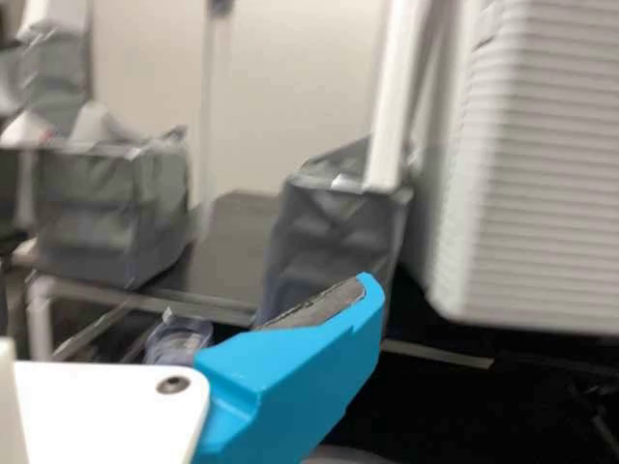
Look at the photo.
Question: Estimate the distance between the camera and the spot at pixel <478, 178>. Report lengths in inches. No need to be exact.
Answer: Approximately 10 in

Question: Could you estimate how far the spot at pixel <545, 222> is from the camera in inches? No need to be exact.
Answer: Approximately 10 in

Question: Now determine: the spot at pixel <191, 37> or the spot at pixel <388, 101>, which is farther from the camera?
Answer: The spot at pixel <191, 37>

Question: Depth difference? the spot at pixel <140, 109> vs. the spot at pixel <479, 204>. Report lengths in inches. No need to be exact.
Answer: Approximately 28 in

